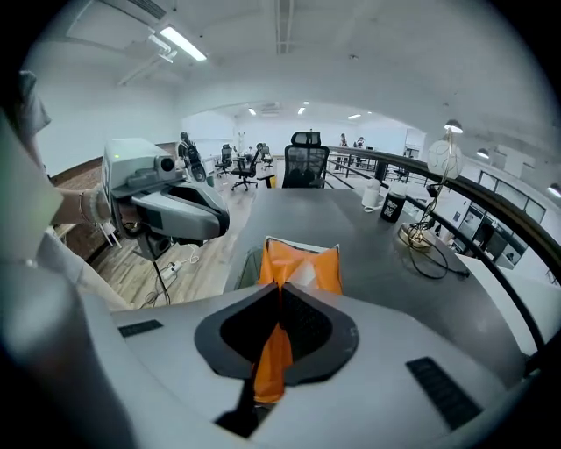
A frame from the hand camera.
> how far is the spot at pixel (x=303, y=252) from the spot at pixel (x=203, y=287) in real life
around 1.377 m
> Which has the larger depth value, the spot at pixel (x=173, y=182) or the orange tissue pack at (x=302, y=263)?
the spot at pixel (x=173, y=182)
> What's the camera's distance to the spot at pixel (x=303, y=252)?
around 0.127 m
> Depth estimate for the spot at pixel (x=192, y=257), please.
around 1.413 m
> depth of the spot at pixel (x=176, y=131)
around 2.831 m
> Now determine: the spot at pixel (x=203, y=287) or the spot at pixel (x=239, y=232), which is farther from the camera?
the spot at pixel (x=239, y=232)
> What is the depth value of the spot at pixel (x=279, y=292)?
around 0.102 m
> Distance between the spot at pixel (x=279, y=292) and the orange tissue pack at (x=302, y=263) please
around 0.034 m
